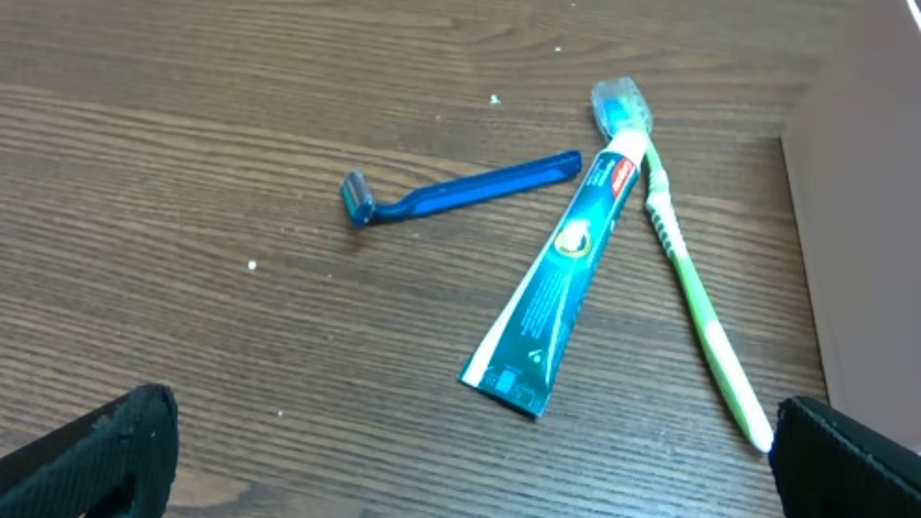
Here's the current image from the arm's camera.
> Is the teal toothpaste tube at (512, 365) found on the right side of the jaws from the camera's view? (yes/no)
Yes
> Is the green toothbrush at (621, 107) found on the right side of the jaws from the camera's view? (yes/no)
Yes
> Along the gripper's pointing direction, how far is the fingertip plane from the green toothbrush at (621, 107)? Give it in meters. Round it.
About 0.23 m
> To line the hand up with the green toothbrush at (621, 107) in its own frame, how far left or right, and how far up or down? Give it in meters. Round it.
Right 0.07 m, then down 0.02 m
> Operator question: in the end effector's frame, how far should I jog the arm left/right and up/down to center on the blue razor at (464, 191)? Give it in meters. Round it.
Left 0.01 m, then down 0.05 m
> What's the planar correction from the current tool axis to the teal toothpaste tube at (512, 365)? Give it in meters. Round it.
Right 0.01 m, then down 0.08 m
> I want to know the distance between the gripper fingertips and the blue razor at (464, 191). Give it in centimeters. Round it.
About 19 cm
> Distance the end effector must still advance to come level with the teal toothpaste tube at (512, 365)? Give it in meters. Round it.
About 0.10 m
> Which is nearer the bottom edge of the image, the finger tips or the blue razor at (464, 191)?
The finger tips
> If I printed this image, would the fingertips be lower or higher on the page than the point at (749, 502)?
Higher
